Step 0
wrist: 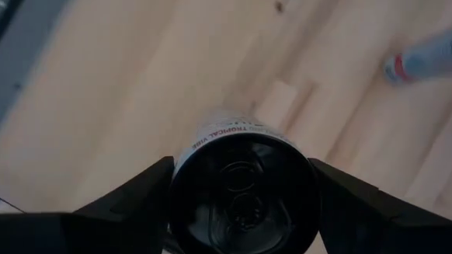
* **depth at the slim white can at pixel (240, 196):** 0.095 meters.
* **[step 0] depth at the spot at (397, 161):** 0.410 meters.
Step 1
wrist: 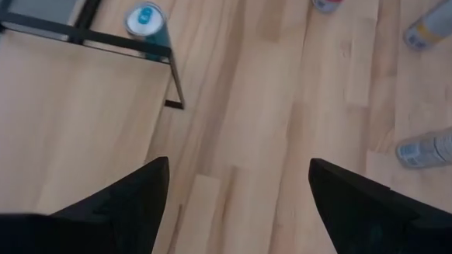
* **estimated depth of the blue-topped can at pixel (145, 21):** 0.312 meters.
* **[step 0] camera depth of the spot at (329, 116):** 0.413 meters.
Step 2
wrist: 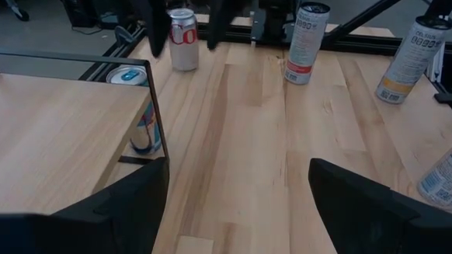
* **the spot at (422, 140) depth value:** 0.442 meters.
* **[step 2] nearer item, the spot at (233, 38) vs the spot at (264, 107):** The spot at (264, 107).
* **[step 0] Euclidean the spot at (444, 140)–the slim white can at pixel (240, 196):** 0.471 meters.
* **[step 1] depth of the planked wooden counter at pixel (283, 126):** 0.432 meters.
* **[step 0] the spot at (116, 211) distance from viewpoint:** 0.060 meters.
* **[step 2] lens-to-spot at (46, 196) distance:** 0.185 meters.
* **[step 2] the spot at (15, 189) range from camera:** 0.188 meters.
